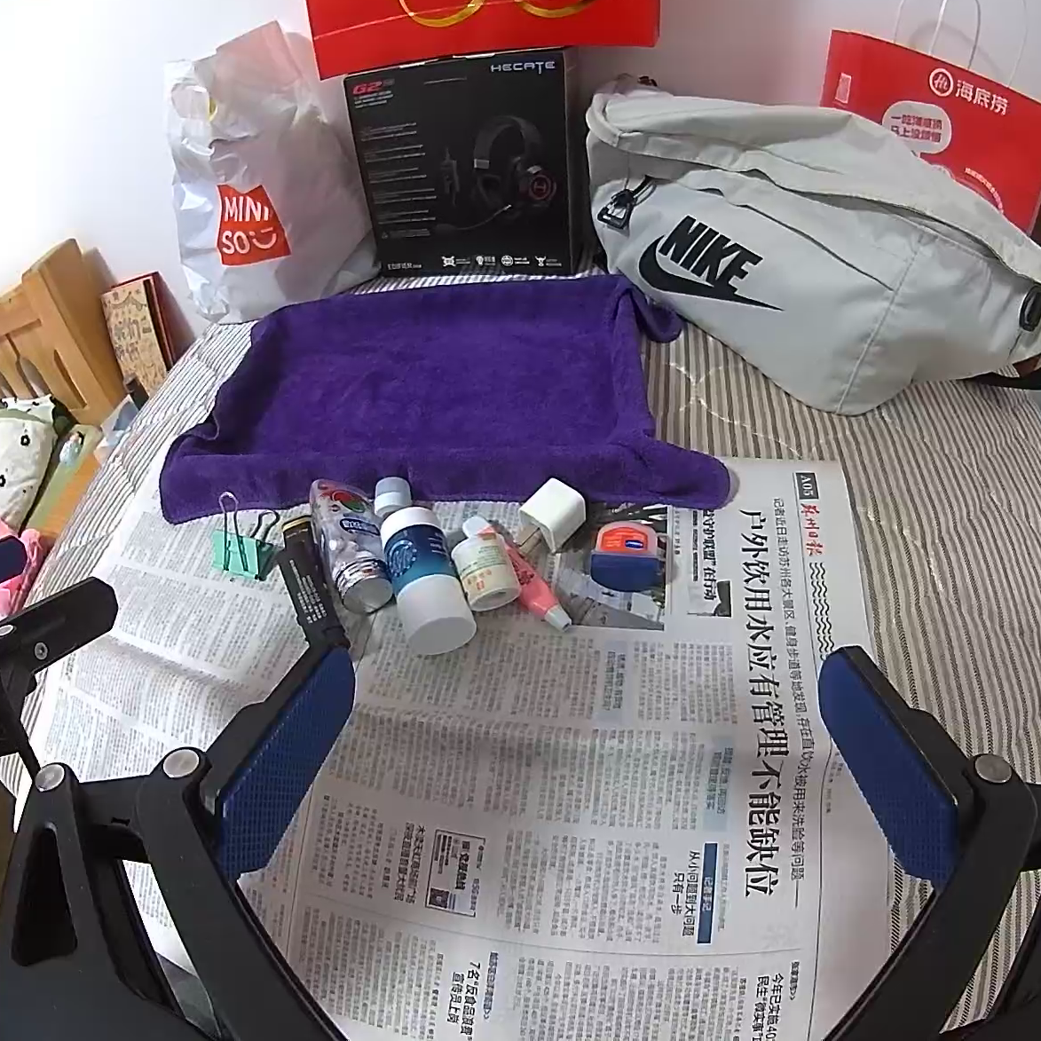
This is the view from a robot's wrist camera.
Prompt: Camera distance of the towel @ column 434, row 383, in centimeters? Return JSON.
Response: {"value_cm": 40.7}

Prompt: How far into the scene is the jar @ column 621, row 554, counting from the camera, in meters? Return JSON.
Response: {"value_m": 0.286}

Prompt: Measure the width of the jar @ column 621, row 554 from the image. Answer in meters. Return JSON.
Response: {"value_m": 0.039}

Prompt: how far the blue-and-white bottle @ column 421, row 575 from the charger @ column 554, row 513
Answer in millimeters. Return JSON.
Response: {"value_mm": 79}

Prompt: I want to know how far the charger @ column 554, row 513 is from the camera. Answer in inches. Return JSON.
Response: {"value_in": 11.7}

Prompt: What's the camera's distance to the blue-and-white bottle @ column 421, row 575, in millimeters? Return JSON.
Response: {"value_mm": 262}

